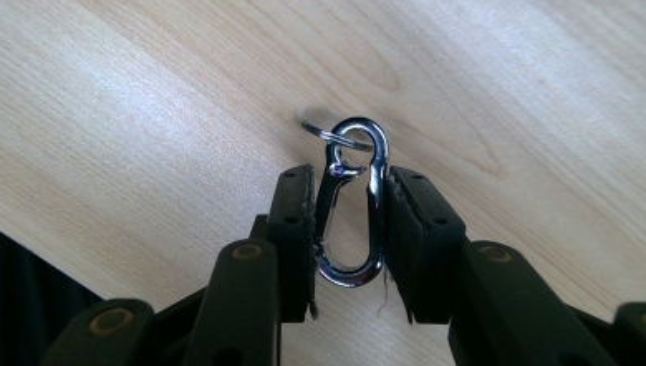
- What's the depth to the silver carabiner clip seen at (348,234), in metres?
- 0.137 metres
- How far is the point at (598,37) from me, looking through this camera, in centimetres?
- 12.1 centimetres
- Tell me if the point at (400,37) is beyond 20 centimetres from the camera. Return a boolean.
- false
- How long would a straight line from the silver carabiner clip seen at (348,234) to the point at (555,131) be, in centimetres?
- 8.3 centimetres
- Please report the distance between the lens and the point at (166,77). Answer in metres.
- 0.127 metres
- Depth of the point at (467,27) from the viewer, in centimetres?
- 12.2 centimetres
